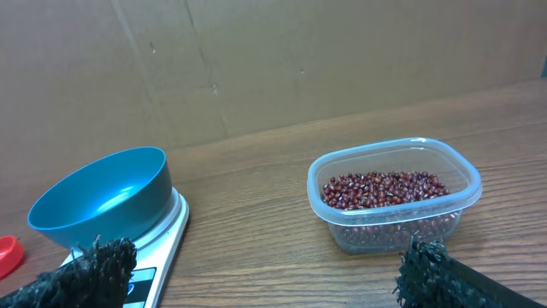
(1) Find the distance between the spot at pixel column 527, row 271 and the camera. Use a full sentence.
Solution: Relative to the camera, the spot at pixel column 527, row 271 sits at a depth of 24.1 cm.
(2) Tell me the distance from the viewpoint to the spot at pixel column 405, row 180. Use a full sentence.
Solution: The depth of the spot at pixel column 405, row 180 is 31.8 cm.
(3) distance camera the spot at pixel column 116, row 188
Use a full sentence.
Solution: The camera is separated from the spot at pixel column 116, row 188 by 42.8 cm.
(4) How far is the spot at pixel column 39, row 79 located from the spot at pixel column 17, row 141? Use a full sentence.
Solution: The 3D distance between the spot at pixel column 39, row 79 and the spot at pixel column 17, row 141 comes to 19.0 cm.
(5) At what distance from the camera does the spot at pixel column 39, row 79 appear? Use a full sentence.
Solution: The spot at pixel column 39, row 79 sits 60.5 cm from the camera.
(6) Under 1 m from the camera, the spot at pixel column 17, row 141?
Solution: Yes
